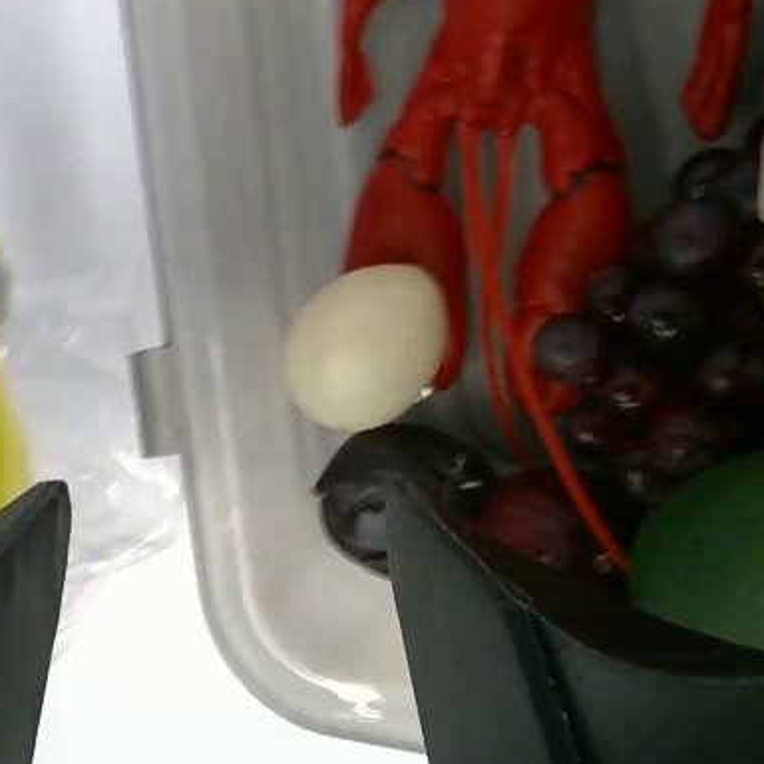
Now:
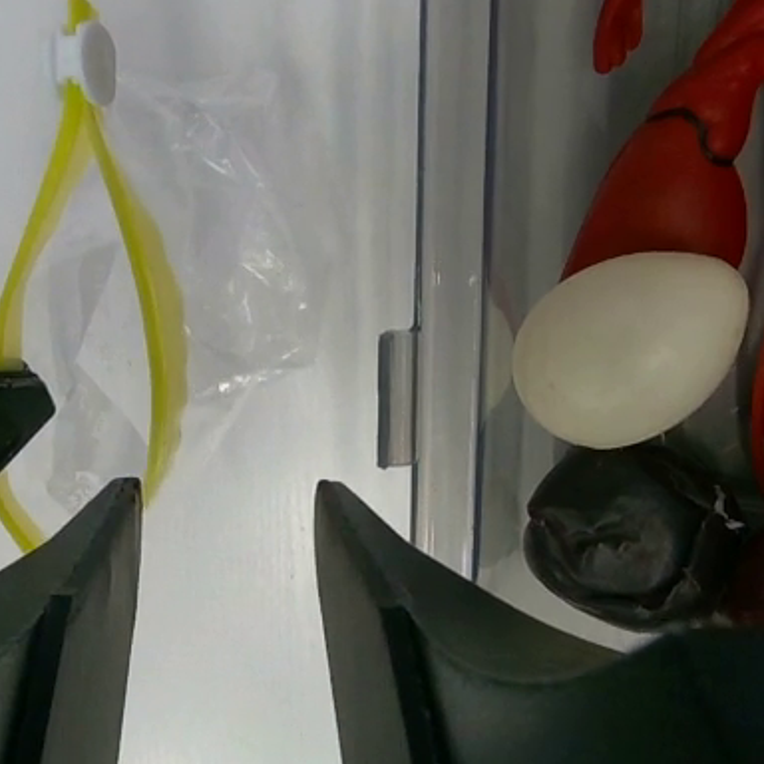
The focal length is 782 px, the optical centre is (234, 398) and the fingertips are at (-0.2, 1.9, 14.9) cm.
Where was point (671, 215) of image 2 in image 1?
[390, 234]
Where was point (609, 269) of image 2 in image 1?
[348, 280]
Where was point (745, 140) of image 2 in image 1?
[443, 172]
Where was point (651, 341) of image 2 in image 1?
[380, 336]
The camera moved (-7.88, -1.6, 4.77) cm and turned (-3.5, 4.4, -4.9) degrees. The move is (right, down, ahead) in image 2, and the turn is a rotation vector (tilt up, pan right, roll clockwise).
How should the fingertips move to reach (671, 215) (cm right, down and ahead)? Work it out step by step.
Same point in image 1: (390, 234)
Lens distortion: small
Without the rotation = (390, 234) rotated by (3.5, -4.4, 4.9) degrees = (346, 197)
Disparity in x = 346 - 671 = -325 px
Pixels from centre = 346 - 234 = 112 px
Depth = (focal length · move right - pixels from centre · move ahead) / disparity = (782 · (-7.88) - 112 · 4.77) / (-325) = (-6162.16 - 534.24) / (-325) = -6696.4 / (-325) = 20.6 cm
Right of the camera = (x - centre x) · depth / focal length = (671 - 234) · 20.6 / 782 = 11.5 cm
Down from the camera = (y - centre y) · depth / focal length = (215 - 398) · 20.6 / 782 = -4.8 cm
From the fingertips = (right, down, depth) - fingertips = (11.5, -4.8, 20.6) - (-0.2, 1.9, 14.9) = (11.7, -6.7, 5.7) cm
Would closing now pinch that exact spot? no
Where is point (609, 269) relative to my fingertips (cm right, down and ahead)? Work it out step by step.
Same point in image 1: (348, 280)
Lens distortion: small
Without the rotation = (348, 280) rotated by (3.5, -4.4, 4.9) degrees = (300, 240)
Disparity in x = 300 - 609 = -309 px
Pixels from centre = 300 - 234 = 66 px
Depth = (focal length · move right - pixels from centre · move ahead) / disparity = (782 · (-7.88) - 66 · 4.77) / (-309) = (-6162.16 - 314.82) / (-309) = -6476.98 / (-309) = 21.0 cm
Right of the camera = (x - centre x) · depth / focal length = (609 - 234) · 21.0 / 782 = 10.1 cm
Down from the camera = (y - centre y) · depth / focal length = (269 - 398) · 21.0 / 782 = -3.5 cm
From the fingertips = (right, down, depth) - fingertips = (10.1, -3.5, 21.0) - (-0.2, 1.9, 14.9) = (10.3, -5.4, 6.1) cm
Would closing now pinch that exact spot? no
